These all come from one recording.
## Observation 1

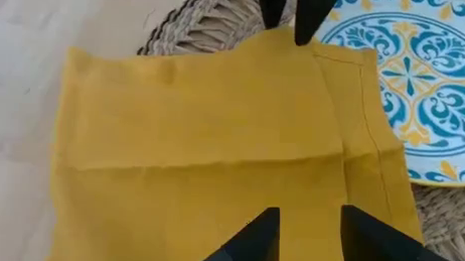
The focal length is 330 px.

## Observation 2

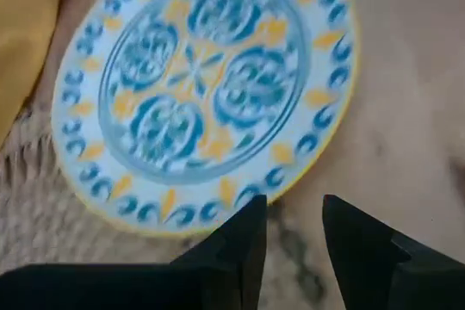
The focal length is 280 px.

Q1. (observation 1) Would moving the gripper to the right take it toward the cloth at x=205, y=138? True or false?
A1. false

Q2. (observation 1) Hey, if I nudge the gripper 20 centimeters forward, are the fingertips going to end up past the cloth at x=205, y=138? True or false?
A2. true

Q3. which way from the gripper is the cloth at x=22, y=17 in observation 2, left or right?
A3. left

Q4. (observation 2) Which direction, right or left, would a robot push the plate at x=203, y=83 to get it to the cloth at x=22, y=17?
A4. left

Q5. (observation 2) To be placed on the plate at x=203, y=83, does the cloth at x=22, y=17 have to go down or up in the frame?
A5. down

